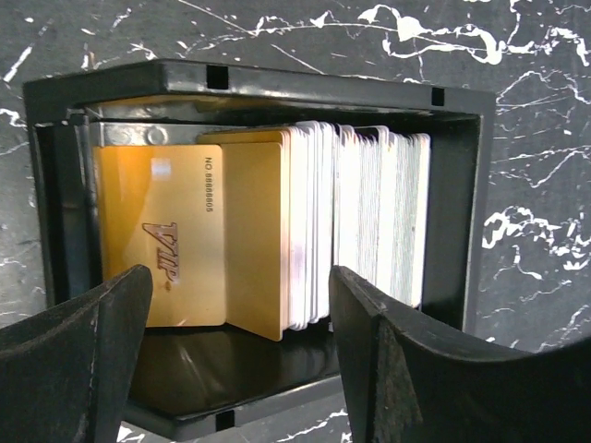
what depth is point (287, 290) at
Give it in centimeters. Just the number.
17.0

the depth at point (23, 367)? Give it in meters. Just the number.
0.062

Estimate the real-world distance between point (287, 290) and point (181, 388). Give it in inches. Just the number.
2.2

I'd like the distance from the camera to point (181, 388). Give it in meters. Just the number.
0.145

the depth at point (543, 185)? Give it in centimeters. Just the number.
33.4

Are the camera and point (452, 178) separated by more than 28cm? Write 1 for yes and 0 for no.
0

